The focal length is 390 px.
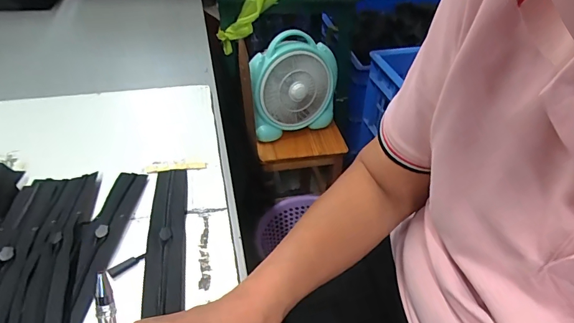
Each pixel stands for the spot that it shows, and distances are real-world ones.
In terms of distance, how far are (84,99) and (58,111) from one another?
0.041 m

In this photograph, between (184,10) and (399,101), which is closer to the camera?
(399,101)

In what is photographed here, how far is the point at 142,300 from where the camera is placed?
329 mm

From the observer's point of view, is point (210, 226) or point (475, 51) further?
point (210, 226)

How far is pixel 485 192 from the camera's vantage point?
258 mm

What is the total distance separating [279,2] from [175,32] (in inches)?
9.41

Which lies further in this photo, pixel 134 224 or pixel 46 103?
pixel 46 103

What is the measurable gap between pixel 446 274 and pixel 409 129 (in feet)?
0.394

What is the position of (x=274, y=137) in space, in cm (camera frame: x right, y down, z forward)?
(-3.1, -6.0, 98.5)

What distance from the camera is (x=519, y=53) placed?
8.59 inches

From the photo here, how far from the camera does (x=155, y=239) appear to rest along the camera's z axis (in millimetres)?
361

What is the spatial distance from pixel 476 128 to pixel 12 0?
0.875 m

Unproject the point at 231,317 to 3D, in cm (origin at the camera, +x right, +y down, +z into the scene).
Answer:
(-3.5, 10.1, 25.3)

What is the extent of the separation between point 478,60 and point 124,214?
33.0cm

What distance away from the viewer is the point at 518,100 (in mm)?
223

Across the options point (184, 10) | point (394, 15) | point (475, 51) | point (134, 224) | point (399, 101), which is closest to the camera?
point (475, 51)

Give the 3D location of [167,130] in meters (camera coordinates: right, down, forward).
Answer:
(-0.188, -0.048, 0.624)

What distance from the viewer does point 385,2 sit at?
153.4 cm

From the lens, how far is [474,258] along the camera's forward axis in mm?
277

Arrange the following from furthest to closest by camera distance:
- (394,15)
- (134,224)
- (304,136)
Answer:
(394,15) > (304,136) > (134,224)

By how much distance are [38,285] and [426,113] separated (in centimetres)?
33.6

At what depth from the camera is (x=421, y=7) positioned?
155.5 centimetres

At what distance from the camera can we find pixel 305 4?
35.59 inches
